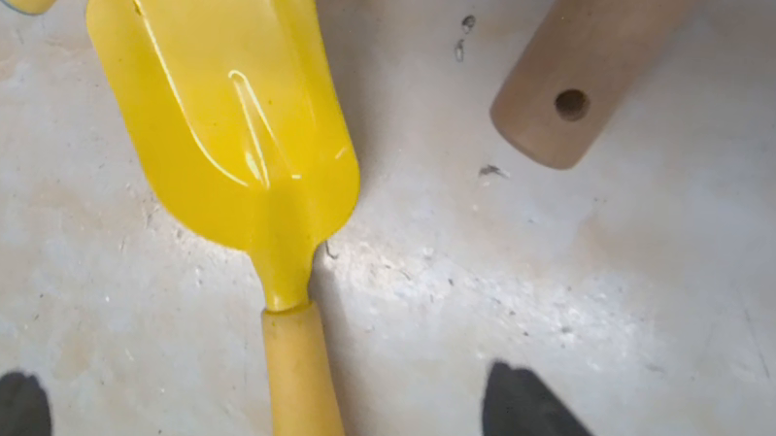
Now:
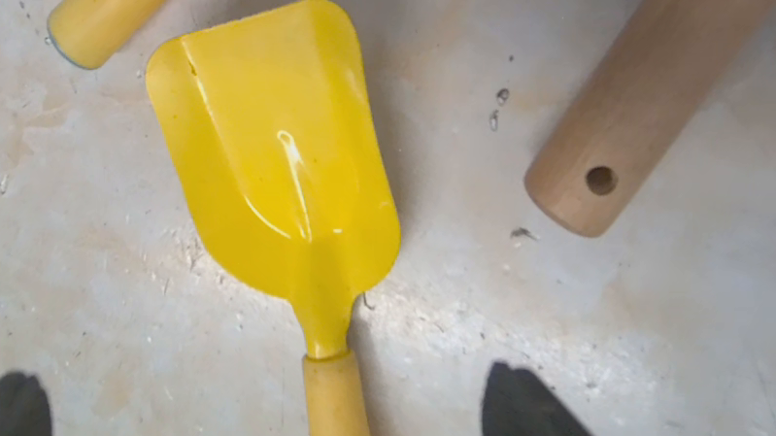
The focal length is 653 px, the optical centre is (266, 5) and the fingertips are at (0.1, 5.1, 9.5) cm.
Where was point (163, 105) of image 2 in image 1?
[107, 48]
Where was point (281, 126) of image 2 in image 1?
[232, 66]
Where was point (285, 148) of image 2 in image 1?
[237, 89]
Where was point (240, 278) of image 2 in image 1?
[197, 231]
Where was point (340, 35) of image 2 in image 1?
out of view
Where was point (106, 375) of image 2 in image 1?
[65, 337]
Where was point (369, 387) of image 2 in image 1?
[333, 340]
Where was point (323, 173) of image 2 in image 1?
[279, 115]
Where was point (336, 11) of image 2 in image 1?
out of view
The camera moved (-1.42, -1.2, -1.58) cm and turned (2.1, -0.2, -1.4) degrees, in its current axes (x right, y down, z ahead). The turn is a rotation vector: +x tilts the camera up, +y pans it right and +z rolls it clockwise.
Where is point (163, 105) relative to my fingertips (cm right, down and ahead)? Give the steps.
In image 1: (107, 48)
Lens distortion: small
Without the rotation = (107, 48) rotated by (-2.1, 0.2, 1.4) degrees = (108, 68)
Parallax in x = 108 - 163 = -55 px
Pixels from centre = 108 - 266 = -158 px
Depth = (focal length * move right - pixels from centre * move ahead) / parallax = (653 * (-1.42) - (-158) * (-1.58)) / (-55) = (-927.26 - 249.64) / (-55) = -1176.9 / (-55) = 21.4 cm
Right of the camera ≈ -3.4 cm
Down from the camera ≈ 3.1 cm
From the fingertips = (right, down, depth) - fingertips = (-3.4, 3.1, 21.4) - (0.1, 5.1, 9.5) = (-3.5, -2.0, 11.9) cm
Between the fingers? no
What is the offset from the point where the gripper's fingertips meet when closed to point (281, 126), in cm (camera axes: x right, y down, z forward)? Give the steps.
In image 1: (232, 66)
Lens distortion: small
Without the rotation = (232, 66) rotated by (-2.1, 0.2, 1.4) degrees = (232, 89)
Parallax in x = 232 - 281 = -49 px
Pixels from centre = 232 - 266 = -34 px
Depth = (focal length * move right - pixels from centre * move ahead) / parallax = (653 * (-1.42) - (-34) * (-1.58)) / (-49) = (-927.26 - 53.72) / (-49) = -980.98 / (-49) = 20.0 cm
Right of the camera ≈ 0.5 cm
Down from the camera ≈ 3.5 cm
From the fingertips = (right, down, depth) - fingertips = (0.5, 3.5, 20.0) - (0.1, 5.1, 9.5) = (0.4, -1.6, 10.5) cm
Between the fingers? no
